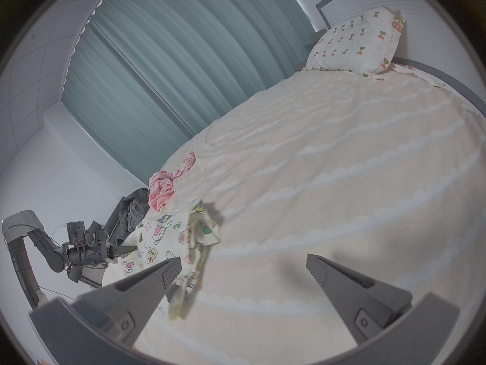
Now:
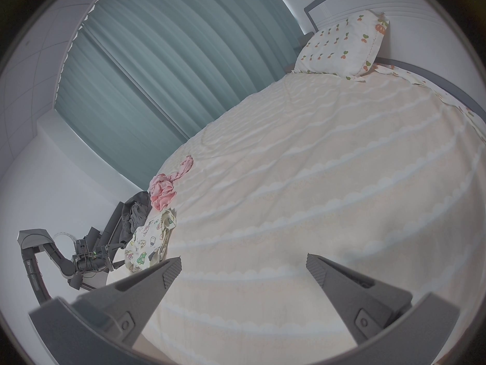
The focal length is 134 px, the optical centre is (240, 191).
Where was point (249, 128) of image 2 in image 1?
[256, 124]
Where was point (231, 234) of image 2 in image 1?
[229, 249]
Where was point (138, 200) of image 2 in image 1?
[136, 197]
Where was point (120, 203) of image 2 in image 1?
[122, 199]
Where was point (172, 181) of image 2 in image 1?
[172, 179]
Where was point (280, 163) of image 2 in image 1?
[291, 164]
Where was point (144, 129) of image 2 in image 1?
[149, 124]
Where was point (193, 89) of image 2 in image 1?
[200, 85]
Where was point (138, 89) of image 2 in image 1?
[145, 84]
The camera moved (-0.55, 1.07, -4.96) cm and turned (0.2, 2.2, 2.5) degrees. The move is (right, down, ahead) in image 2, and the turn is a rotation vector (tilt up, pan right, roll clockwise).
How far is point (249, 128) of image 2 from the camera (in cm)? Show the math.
Match in image 1: (256, 124)
Lens distortion: small
Without the rotation = (256, 124) rotated by (-0.2, -2.2, -2.5) degrees = (248, 124)
Disparity in y = 124 - 128 = -4 px, too small to triangulate
Estimated depth ~ 51.7 cm
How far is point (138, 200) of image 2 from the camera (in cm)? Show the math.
Match in image 1: (136, 197)
Lens distortion: too large to triangulate
Estimated depth ~ 65.8 cm
